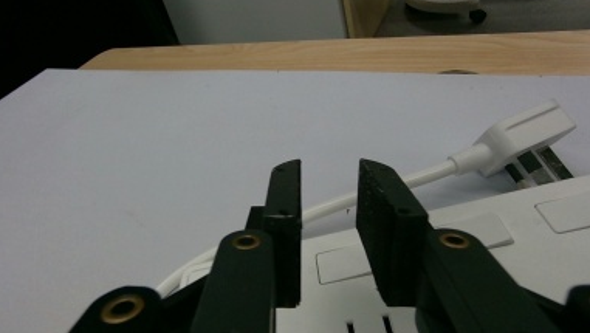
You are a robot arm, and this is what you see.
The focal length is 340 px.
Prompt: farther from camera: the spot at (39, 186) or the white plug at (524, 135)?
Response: the spot at (39, 186)

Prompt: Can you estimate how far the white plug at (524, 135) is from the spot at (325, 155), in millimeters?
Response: 108 mm

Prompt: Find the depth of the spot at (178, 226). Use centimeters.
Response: 20.7 cm

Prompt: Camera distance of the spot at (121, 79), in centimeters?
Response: 40.0 cm

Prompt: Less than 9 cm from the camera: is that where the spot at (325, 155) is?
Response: no

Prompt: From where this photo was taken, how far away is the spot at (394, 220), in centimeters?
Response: 7.5 cm

